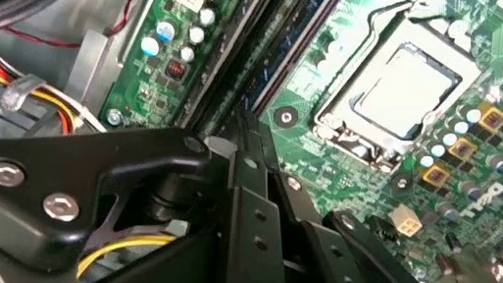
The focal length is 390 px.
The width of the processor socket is 67 millimeters.
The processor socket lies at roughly 173 millimeters from the camera.
